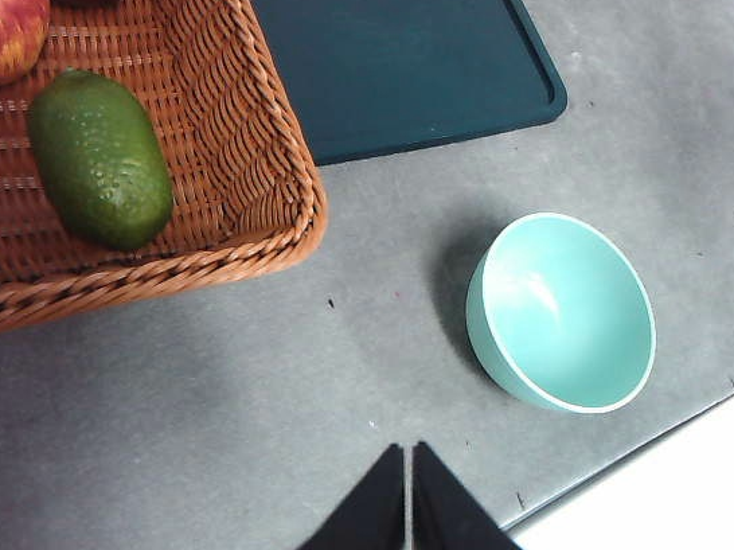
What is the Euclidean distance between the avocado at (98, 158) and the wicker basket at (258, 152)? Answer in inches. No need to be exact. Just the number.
3
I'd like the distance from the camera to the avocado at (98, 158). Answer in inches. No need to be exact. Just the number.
10
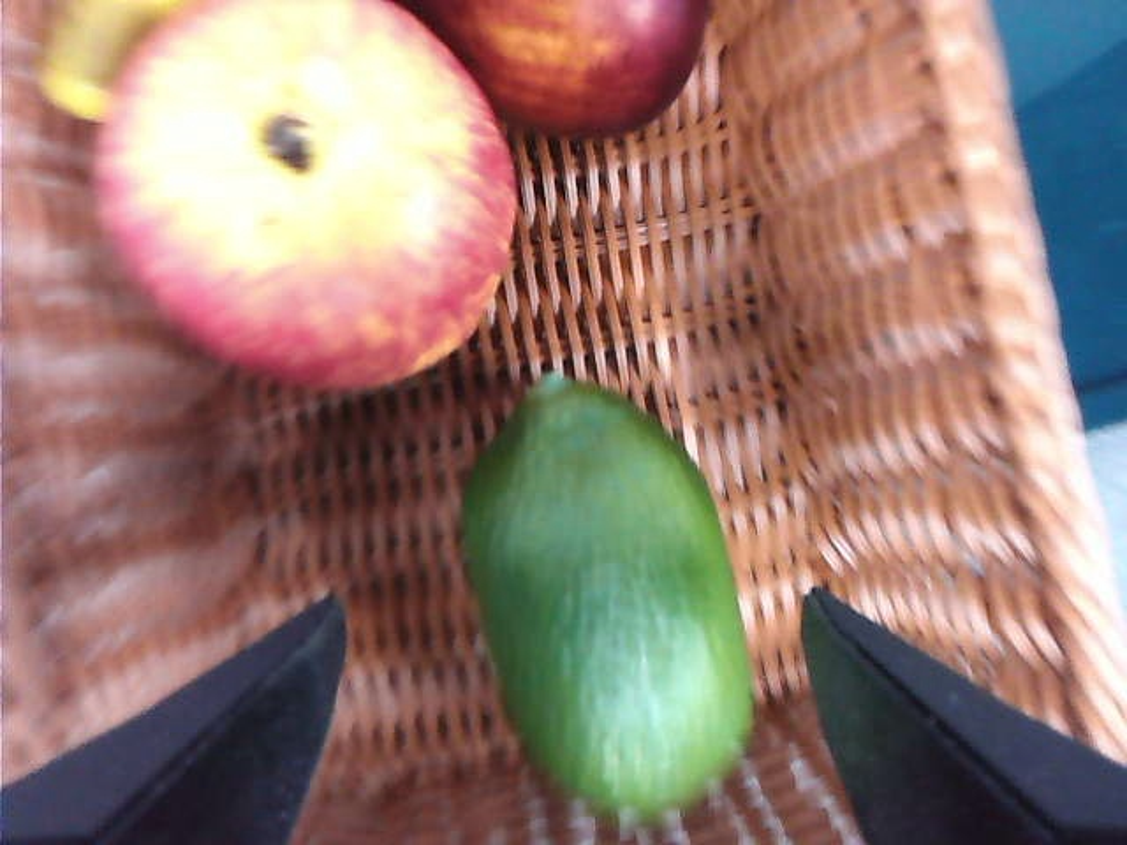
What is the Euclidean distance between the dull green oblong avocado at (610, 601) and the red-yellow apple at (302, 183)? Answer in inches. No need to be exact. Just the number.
3
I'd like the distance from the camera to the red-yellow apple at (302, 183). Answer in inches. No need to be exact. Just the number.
5
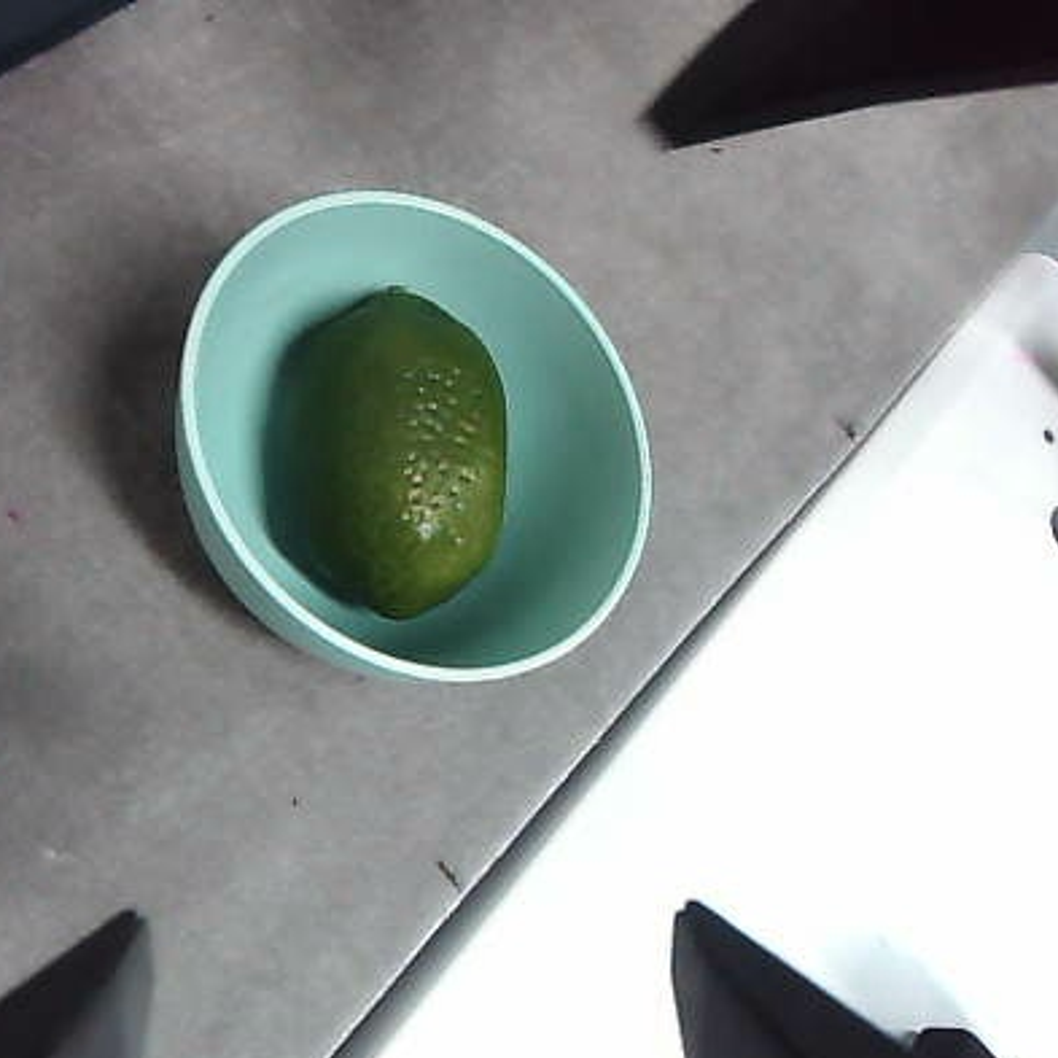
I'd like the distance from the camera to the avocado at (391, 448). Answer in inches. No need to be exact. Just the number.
11
